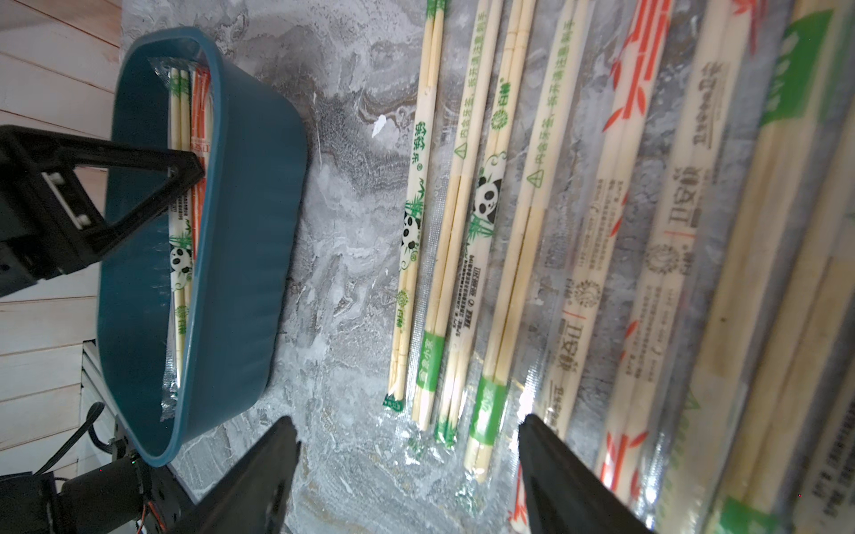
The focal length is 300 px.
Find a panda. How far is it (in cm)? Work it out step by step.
Position in the image: (411, 221)
Edges: (406, 267), (412, 216)
Size in the image = √((412 − 406)² + (267 − 216)²) = 51 px
True size ≈ 2.5 cm
Depth = focal length × true size / size in the image = 300 × 2.5 / 51 = 14.7 cm
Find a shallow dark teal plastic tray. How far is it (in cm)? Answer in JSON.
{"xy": [256, 167], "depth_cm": 16.5}
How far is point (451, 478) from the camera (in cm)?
15.0
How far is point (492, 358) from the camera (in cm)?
13.4
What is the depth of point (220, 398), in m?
0.186
